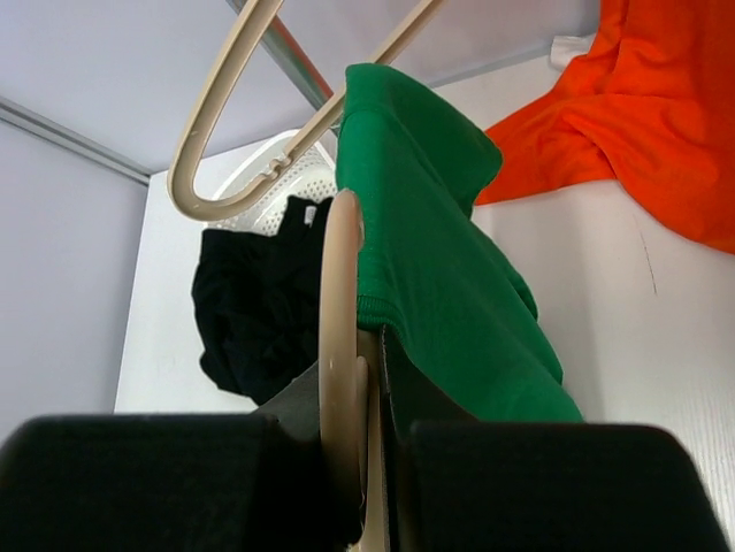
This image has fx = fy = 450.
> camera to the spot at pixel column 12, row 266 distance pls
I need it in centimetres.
About 73.6 cm.
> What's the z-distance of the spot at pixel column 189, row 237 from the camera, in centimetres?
About 85.0 cm.
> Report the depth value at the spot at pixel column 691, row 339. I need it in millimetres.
About 444 mm.
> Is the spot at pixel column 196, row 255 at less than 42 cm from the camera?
No.
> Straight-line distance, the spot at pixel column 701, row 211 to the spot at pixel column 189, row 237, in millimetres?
About 785 mm.
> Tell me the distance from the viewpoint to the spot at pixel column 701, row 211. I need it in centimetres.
About 44.2 cm.
